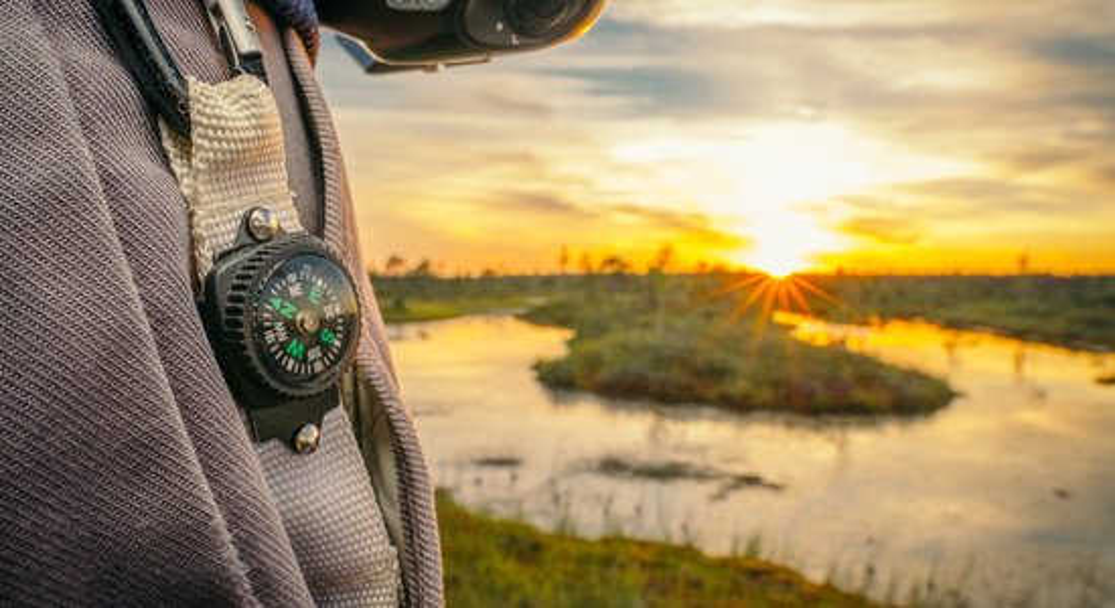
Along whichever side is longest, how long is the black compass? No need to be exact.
4 centimeters
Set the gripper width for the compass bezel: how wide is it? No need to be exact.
3 centimeters
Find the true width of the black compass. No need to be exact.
3 centimeters
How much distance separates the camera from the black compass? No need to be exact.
28 centimeters
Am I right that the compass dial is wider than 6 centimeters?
No
